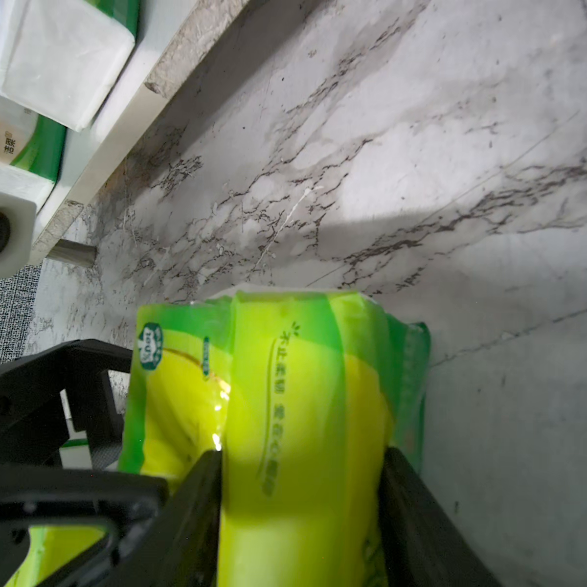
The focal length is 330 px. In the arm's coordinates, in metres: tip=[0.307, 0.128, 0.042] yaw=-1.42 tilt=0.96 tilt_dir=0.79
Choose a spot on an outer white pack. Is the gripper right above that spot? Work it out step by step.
Outer white pack: pixel (60, 43)
Spot straight below the gripper: (303, 472)
Gap right in the image ≈ -0.128 m
Gap up in the image ≈ 0.190 m
Image right, in the arm's axes = (cos(yaw), sin(yaw)) = (cos(-1.42), sin(-1.42)) = (0.150, -0.989)
Image up, in the arm's axes = (-sin(yaw), cos(yaw)) = (0.989, 0.150)
Move = gap right * image right + gap up * image up = -0.128 * (0.150, -0.989) + 0.190 * (0.989, 0.150) = (0.169, 0.155) m
New position = tip + move = (0.307, 0.128) + (0.169, 0.155) = (0.476, 0.283) m
Distance to move = sqrt(0.169^2 + 0.155^2) = 0.229 m
Lined up (within 0.02 m)? 0.229 >= 0.02, so no
